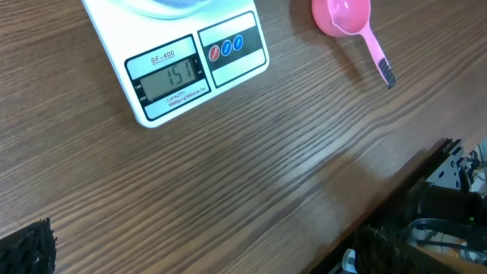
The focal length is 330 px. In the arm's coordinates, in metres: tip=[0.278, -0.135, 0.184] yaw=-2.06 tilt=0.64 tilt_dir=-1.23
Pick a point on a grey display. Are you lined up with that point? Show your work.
Grey display: pixel (175, 76)
Spot straight below the gripper: (105, 166)
Offset right in the picture: about 0.055 m
Offset up in the picture: about 0.078 m
Picture right, in the arm's axes = (cos(yaw), sin(yaw)) = (cos(-2.06), sin(-2.06)) = (-0.470, -0.883)
Picture up, in the arm's axes = (-sin(yaw), cos(yaw)) = (0.883, -0.470)
Move = offset right * picture right + offset up * picture up = 0.055 * (-0.470, -0.883) + 0.078 * (0.883, -0.470) = (0.043, -0.085) m
Goal = tip + move = (0.278, -0.135) + (0.043, -0.085) = (0.321, -0.220) m
Length of the move = sqrt(0.043^2 + (-0.085)^2) = 0.095 m
Lined up (within 0.02 m)? 0.095 >= 0.02, so no
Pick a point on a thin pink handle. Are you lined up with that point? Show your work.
Thin pink handle: pixel (377, 54)
Spot straight below the gripper: (105, 166)
Offset right in the picture: about 0.313 m
Offset up in the picture: about 0.125 m
Picture right, in the arm's axes = (cos(yaw), sin(yaw)) = (cos(-2.06), sin(-2.06)) = (-0.470, -0.883)
Picture up, in the arm's axes = (-sin(yaw), cos(yaw)) = (0.883, -0.470)
Move = offset right * picture right + offset up * picture up = 0.313 * (-0.470, -0.883) + 0.125 * (0.883, -0.470) = (-0.037, -0.335) m
Goal = tip + move = (0.278, -0.135) + (-0.037, -0.335) = (0.241, -0.470) m
Length of the move = sqrt((-0.037)^2 + (-0.335)^2) = 0.337 m
Lined up (within 0.02 m)? 0.337 >= 0.02, so no
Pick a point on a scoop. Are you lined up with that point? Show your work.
Scoop: pixel (342, 7)
Spot straight below the gripper: (105, 166)
Offset right in the picture: about 0.272 m
Offset up in the picture: about 0.180 m
Picture right, in the arm's axes = (cos(yaw), sin(yaw)) = (cos(-2.06), sin(-2.06)) = (-0.470, -0.883)
Picture up, in the arm's axes = (-sin(yaw), cos(yaw)) = (0.883, -0.470)
Move = offset right * picture right + offset up * picture up = 0.272 * (-0.470, -0.883) + 0.180 * (0.883, -0.470) = (0.031, -0.325) m
Goal = tip + move = (0.278, -0.135) + (0.031, -0.325) = (0.309, -0.460) m
Length of the move = sqrt(0.031^2 + (-0.325)^2) = 0.326 m
Lined up (within 0.02 m)? 0.326 >= 0.02, so no
